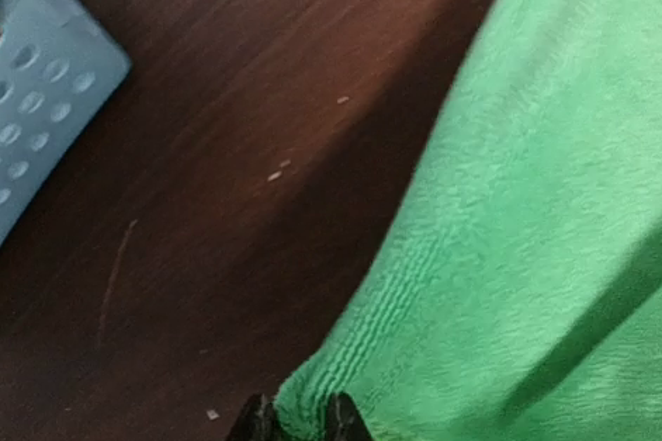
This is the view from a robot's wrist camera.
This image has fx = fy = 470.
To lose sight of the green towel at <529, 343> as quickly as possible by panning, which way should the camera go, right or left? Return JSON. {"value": "left"}
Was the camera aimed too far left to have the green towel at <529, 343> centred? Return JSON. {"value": "yes"}
